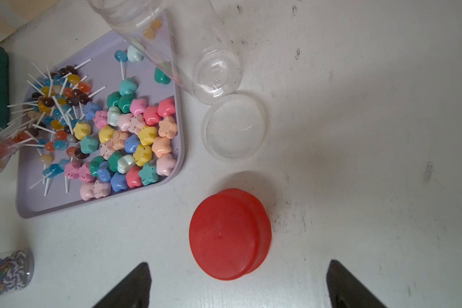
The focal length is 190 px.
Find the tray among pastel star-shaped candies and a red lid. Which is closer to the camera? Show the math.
Tray among pastel star-shaped candies: pixel (132, 138), depth ≈ 23.2 cm
Red lid: pixel (228, 234), depth ≈ 15.7 cm
Depths: 15.7 < 23.2
Closer: red lid
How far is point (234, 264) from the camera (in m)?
0.15
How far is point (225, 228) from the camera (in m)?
0.16
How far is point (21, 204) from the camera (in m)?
0.31
